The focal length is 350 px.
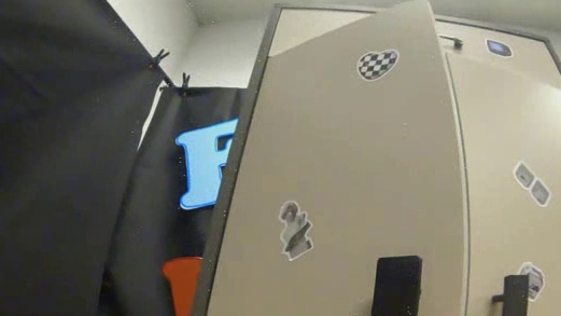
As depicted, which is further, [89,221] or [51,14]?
[89,221]

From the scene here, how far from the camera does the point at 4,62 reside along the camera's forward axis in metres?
0.409

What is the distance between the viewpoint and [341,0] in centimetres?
190.9

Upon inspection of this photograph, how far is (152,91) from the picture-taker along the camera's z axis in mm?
861

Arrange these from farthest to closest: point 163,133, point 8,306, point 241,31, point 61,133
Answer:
point 241,31, point 163,133, point 61,133, point 8,306

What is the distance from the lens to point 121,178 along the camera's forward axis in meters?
0.750

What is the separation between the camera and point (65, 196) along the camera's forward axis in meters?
0.583

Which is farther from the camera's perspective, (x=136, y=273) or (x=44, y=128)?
(x=136, y=273)

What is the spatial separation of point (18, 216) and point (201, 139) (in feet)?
1.285

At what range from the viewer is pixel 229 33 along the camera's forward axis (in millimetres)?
2026

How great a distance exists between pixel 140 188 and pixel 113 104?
226mm

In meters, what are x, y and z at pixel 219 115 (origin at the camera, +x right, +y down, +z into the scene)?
(-0.139, -0.108, 0.776)

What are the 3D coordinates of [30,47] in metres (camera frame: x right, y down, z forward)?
(-0.430, -0.221, 0.457)

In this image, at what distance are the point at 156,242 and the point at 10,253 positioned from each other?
32.4 cm

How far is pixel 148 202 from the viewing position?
2.414 feet

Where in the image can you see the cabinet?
(345, 21)

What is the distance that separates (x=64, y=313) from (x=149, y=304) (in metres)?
0.193

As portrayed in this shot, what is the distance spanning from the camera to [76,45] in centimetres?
57.0
